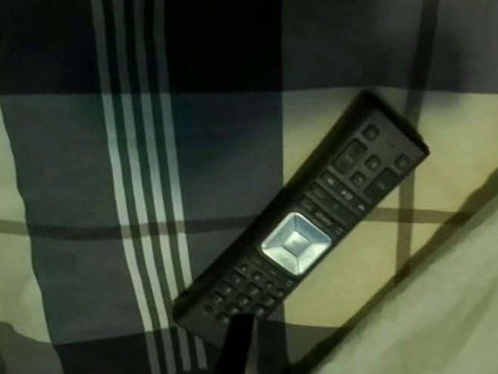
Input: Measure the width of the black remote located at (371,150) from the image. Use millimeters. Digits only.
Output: 46
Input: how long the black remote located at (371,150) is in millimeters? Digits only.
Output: 185
